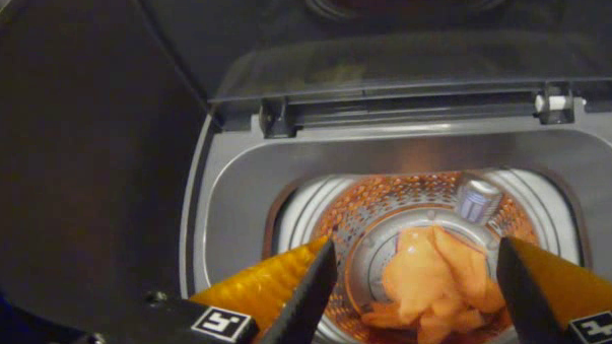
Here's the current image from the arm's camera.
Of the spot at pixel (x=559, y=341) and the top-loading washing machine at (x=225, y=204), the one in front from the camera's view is the spot at pixel (x=559, y=341).
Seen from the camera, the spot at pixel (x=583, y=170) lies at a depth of 199 mm.
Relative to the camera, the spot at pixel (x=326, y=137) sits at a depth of 262 mm.
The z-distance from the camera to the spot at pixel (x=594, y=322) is 53 mm.
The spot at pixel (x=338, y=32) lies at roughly 192 mm from the camera.
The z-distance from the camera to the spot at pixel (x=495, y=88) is 200 mm.
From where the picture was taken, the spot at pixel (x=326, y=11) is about 177 mm away.
